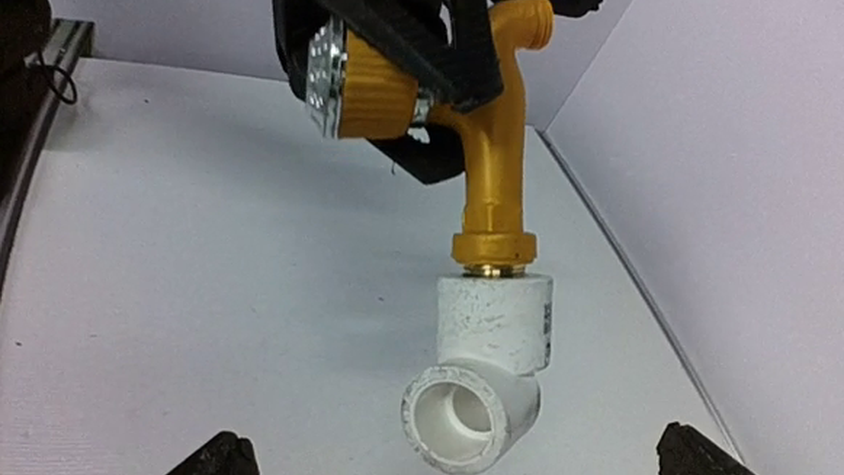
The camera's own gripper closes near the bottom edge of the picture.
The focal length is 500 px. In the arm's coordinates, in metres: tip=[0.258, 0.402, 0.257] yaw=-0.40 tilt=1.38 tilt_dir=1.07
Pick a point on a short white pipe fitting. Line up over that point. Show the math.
Short white pipe fitting: pixel (469, 407)
Going straight down, the gripper lands: below the image
Error right in the image ~ 0.016 m
Error up in the image ~ 0.031 m
Image right, in the arm's axes = (cos(yaw), sin(yaw)) = (cos(-0.40), sin(-0.40)) = (0.921, -0.389)
Image up, in the arm's axes = (-sin(yaw), cos(yaw)) = (0.389, 0.921)
Move = error right * image right + error up * image up = 0.016 * (0.921, -0.389) + 0.031 * (0.389, 0.921) = (0.027, 0.022) m
Goal = tip + move = (0.258, 0.402) + (0.027, 0.022) = (0.285, 0.424) m
Distance to move = sqrt(0.027**2 + 0.022**2) = 0.035 m
Lined up to begin with (within 0.02 m)? 0.035 >= 0.02, so no
